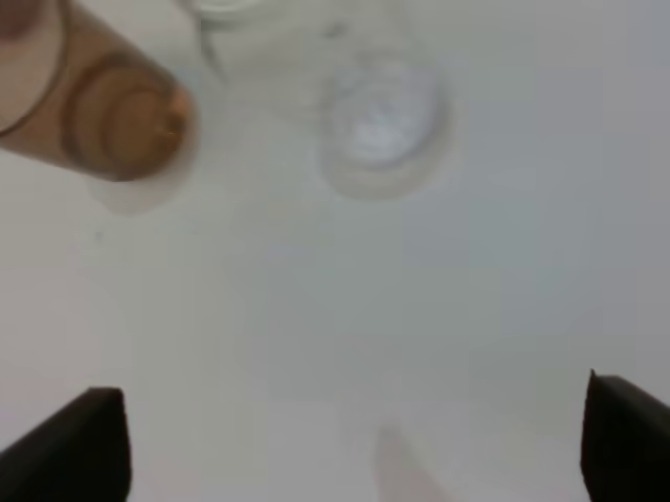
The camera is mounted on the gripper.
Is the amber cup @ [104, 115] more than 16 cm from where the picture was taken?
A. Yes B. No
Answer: A. Yes
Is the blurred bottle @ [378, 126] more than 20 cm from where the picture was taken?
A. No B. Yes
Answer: B. Yes
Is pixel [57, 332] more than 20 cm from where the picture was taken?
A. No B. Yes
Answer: B. Yes
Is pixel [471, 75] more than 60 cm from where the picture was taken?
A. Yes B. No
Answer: B. No
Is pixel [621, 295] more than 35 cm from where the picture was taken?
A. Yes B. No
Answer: B. No
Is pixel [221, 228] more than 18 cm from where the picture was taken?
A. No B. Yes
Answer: B. Yes
